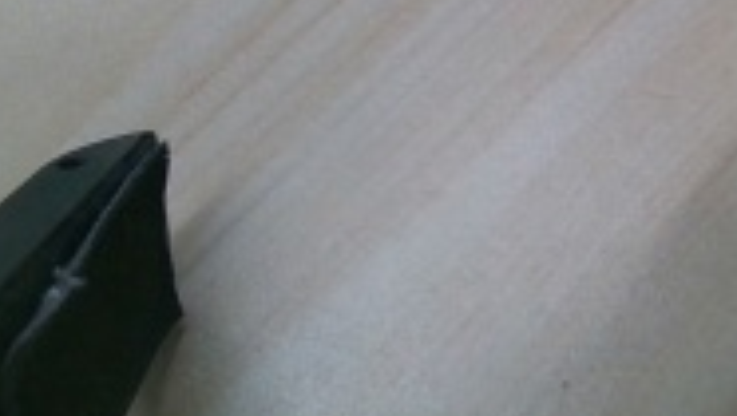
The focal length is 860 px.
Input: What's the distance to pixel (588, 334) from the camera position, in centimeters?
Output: Relative to the camera, pixel (588, 334) sits at a depth of 11.6 centimeters.
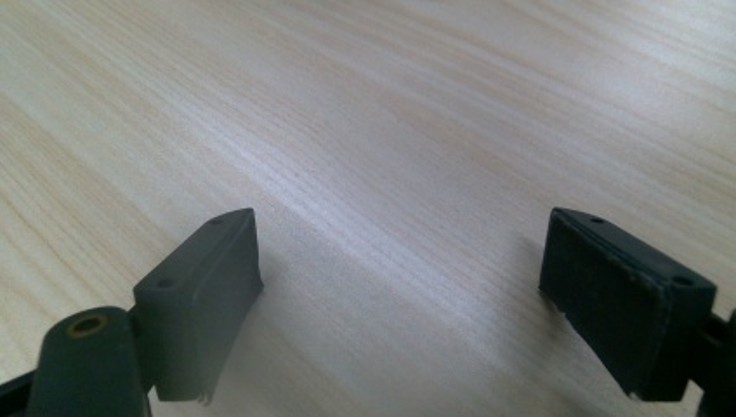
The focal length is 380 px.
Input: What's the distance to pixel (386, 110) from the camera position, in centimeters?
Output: Relative to the camera, pixel (386, 110) sits at a depth of 12.7 centimeters.
